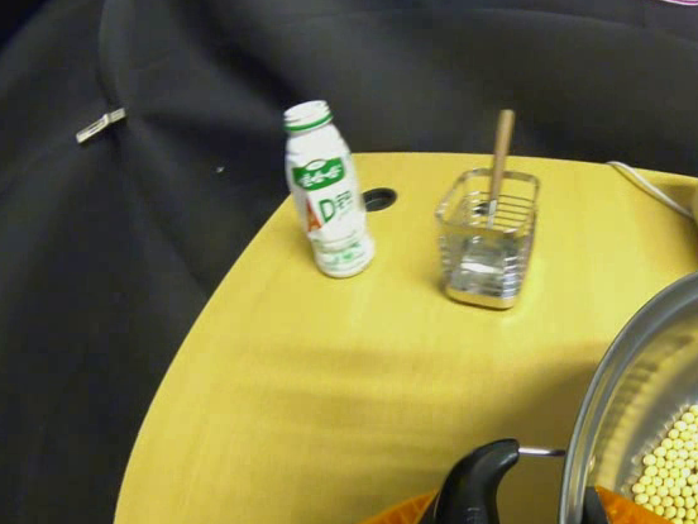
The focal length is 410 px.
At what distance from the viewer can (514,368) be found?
301mm

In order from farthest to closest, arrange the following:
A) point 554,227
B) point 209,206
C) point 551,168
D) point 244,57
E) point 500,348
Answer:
point 209,206 → point 244,57 → point 551,168 → point 554,227 → point 500,348

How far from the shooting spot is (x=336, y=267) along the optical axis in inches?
16.74

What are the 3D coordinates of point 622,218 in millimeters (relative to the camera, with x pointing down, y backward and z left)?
(-73, -417, -332)

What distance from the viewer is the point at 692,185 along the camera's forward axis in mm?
438

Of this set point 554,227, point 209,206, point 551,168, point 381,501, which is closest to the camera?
point 381,501

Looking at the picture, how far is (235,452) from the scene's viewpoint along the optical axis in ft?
0.999

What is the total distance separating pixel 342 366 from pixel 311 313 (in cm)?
8.2

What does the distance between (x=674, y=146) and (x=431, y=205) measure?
0.466 m

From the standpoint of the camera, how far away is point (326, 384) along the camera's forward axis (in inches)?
13.26

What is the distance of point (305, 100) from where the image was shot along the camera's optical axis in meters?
0.671

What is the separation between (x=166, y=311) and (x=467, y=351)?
672 mm

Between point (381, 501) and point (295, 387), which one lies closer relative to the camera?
point (381, 501)

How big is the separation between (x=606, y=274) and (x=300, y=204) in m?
0.319

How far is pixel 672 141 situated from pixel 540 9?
1.153ft

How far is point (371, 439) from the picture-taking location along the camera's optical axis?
0.284 meters

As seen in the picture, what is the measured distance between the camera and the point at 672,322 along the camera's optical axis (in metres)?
0.134

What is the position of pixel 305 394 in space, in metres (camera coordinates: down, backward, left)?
(0.124, -0.334, 0.044)

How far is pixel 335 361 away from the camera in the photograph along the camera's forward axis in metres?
0.354

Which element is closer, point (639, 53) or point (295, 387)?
point (295, 387)

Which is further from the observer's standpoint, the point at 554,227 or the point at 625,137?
the point at 625,137

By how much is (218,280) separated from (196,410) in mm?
547

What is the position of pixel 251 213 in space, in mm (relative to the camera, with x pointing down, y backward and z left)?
(-120, -863, 219)
